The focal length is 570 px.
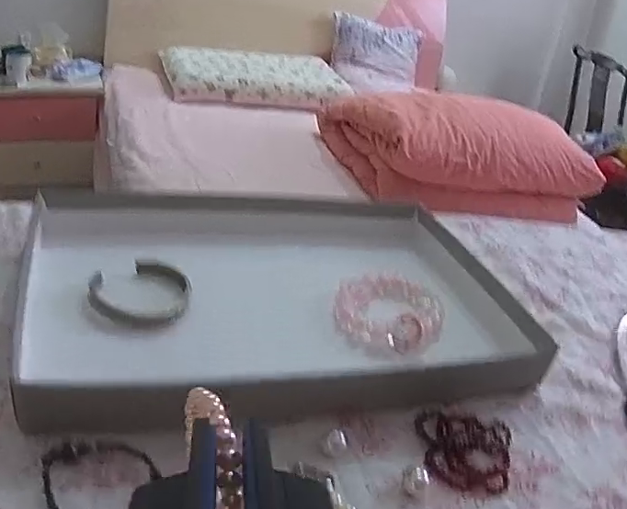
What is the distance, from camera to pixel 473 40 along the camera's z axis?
2.654 metres

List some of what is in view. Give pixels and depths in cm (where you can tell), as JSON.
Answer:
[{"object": "dark red bead bracelet", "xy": [464, 451]}, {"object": "pale pink bead bracelet", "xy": [388, 314]}, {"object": "grey cuff bracelet", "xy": [138, 295]}, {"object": "black bead bracelet", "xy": [83, 480]}, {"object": "shallow grey tray", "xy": [491, 291], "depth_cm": 41.6}]

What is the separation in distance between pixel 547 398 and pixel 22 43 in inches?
85.93

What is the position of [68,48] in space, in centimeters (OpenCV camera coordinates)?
(-89.8, -80.3, 190.0)

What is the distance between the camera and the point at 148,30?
78.71 inches

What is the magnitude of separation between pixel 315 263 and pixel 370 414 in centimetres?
15.8

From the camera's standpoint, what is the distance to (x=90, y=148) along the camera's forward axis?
1874 millimetres

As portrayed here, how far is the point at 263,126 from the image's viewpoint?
66.95 inches

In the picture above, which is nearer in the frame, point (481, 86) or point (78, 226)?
point (78, 226)

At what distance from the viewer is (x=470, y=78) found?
2.758m

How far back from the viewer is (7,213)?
41.5 cm

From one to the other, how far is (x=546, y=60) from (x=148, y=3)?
7.097ft

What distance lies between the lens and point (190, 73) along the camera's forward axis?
179.3 cm

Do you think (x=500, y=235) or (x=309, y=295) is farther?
(x=500, y=235)

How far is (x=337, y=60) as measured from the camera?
88.97 inches

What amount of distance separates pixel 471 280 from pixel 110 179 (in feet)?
3.988

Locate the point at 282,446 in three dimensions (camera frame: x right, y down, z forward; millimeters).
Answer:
(-14, 96, 272)

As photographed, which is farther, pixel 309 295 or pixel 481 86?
pixel 481 86
